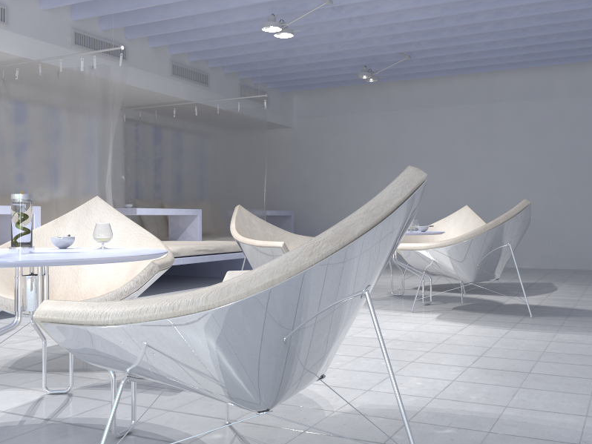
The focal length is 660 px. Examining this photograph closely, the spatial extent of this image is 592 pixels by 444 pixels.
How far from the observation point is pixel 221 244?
20.9 feet

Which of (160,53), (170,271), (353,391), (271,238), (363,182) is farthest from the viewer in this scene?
(363,182)

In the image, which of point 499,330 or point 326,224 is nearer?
point 499,330

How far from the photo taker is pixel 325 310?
142 centimetres

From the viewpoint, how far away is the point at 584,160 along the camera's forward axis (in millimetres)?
7942

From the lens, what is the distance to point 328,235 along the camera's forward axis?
1.33 metres

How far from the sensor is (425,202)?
29.1 feet

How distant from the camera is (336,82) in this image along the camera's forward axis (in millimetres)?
8992

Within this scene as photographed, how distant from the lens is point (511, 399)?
2.30 meters

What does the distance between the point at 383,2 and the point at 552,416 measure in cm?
443

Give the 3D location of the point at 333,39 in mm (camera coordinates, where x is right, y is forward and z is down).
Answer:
(385, 6710, -1873)

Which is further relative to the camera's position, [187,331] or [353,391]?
[353,391]

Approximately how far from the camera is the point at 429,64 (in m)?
8.02

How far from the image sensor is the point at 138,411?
2209 mm

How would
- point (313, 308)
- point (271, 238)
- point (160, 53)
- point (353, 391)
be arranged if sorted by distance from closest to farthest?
1. point (313, 308)
2. point (353, 391)
3. point (271, 238)
4. point (160, 53)

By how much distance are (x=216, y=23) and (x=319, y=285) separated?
17.2 ft

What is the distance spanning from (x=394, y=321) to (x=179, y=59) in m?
4.55

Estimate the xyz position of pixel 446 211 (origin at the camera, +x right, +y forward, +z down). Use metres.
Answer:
(2.02, 8.75, -0.14)

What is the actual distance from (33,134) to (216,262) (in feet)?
8.22

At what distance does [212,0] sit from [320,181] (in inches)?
168

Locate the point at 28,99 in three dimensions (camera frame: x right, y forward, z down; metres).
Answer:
(-2.23, 5.54, -1.02)

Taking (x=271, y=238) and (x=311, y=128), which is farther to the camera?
(x=311, y=128)

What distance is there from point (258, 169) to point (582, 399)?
5.17 m
